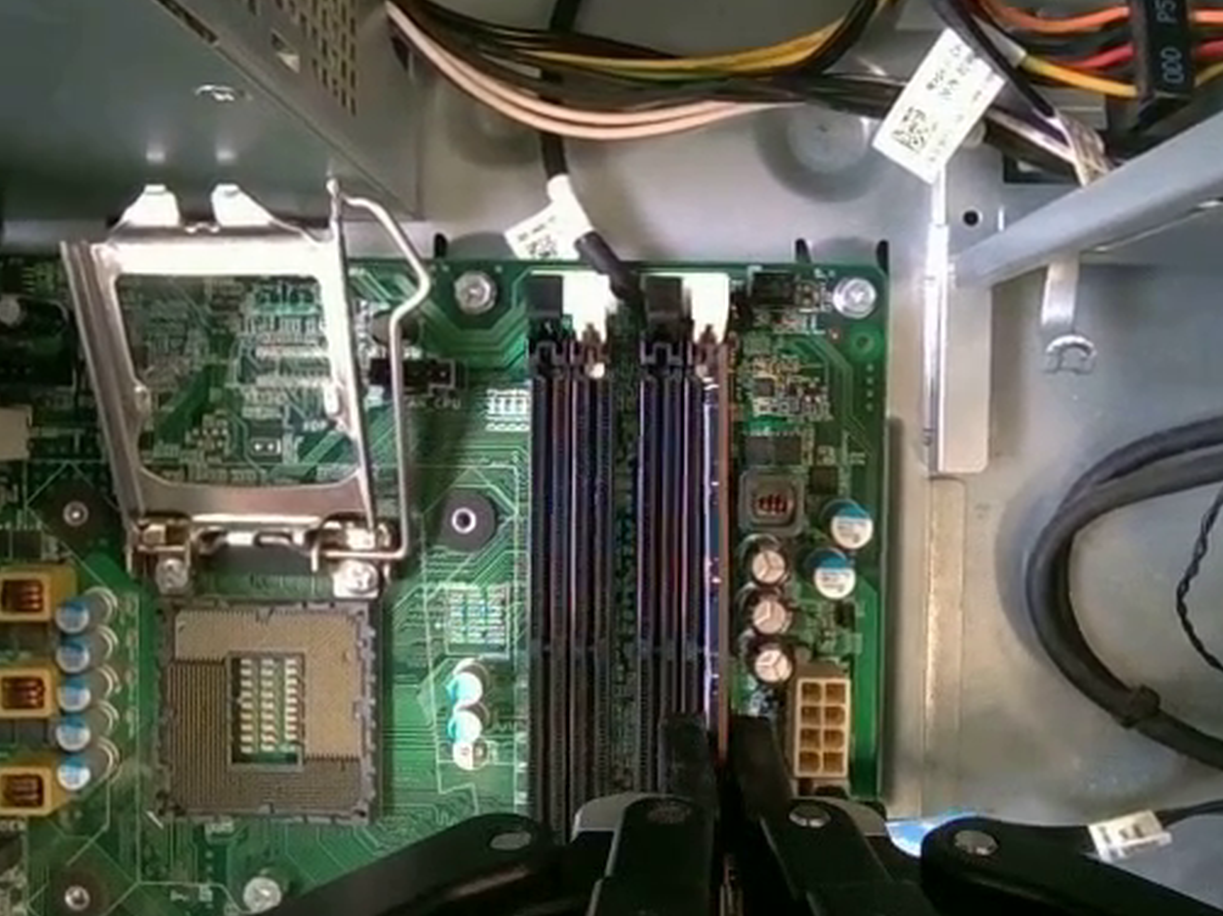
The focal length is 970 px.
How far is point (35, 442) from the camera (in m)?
0.18
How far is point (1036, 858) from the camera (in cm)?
10.2
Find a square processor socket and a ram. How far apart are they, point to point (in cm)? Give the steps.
Square processor socket: at (264, 705), depth ≈ 18.3 cm
Ram: at (715, 561), depth ≈ 17.2 cm
Gap in the image plane ≈ 9.0 cm
Depth gap = 18.3 - 17.2 = 1.1 cm
Total distance = √(gap in the image plane² + depth gap²) = √(9.0² + 1.1²) = 9.1 cm
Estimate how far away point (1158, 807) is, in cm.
19.8
